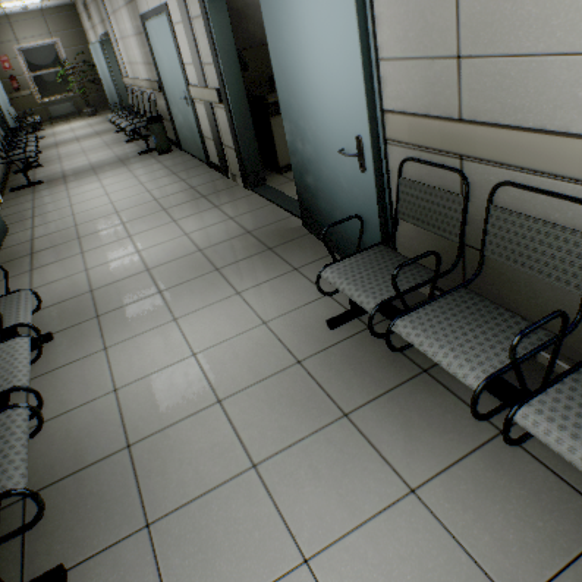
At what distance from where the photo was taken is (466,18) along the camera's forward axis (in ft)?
6.45

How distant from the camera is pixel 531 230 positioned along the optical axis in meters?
1.99

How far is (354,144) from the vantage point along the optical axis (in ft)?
9.14

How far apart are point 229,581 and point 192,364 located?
4.40ft

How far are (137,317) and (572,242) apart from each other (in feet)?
9.41

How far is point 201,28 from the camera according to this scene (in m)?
4.96

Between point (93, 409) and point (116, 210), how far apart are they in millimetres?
3730

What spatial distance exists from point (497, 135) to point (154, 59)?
273 inches

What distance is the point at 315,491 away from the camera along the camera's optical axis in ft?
6.74

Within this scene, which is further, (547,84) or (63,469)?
(63,469)

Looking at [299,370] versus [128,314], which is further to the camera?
[128,314]

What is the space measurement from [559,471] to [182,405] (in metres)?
1.82

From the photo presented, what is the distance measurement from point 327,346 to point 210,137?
14.6 ft

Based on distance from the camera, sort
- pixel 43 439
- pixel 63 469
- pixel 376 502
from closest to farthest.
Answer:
pixel 376 502, pixel 63 469, pixel 43 439

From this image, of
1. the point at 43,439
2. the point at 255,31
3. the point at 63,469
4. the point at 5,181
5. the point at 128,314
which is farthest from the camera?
the point at 5,181

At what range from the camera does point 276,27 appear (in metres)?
3.23

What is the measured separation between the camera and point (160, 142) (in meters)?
8.05

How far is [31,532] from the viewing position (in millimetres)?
2155

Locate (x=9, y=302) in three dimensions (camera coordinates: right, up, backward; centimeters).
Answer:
(-184, -6, -309)

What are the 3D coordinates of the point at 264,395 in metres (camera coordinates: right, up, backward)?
(-0.14, -0.55, -2.60)

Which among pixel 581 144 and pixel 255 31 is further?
pixel 255 31

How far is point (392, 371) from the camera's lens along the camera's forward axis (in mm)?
2563

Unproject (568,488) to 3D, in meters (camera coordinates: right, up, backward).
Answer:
(1.06, -0.75, -1.86)
